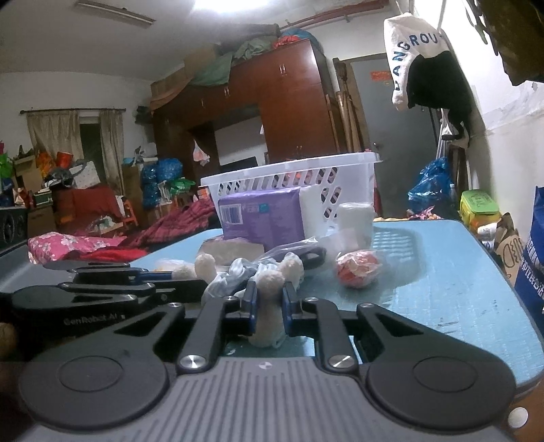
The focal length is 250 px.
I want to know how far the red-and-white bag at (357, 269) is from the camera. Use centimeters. It's 21.6cm away.
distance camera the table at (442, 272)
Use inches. The camera is 8.6in from the table at (442, 272).
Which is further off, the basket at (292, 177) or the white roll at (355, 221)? The farther one is the basket.
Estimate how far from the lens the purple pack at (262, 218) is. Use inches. Depth: 11.4in.
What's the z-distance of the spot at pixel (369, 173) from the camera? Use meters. About 0.310m.
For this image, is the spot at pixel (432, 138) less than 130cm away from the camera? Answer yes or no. no
